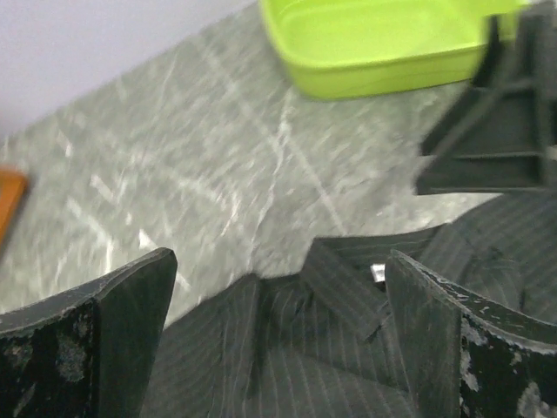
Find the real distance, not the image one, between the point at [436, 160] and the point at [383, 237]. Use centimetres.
About 17.7 centimetres
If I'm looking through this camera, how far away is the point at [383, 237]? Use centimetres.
About 40.7 centimetres
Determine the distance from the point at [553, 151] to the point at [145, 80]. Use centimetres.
About 55.4 centimetres
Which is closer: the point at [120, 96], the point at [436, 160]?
The point at [436, 160]
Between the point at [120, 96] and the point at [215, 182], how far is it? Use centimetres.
About 23.4 centimetres
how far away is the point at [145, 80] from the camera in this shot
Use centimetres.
About 59.1 centimetres
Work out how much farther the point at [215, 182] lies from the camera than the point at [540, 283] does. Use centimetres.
About 11.0 centimetres
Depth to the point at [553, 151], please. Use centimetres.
About 20.5 centimetres
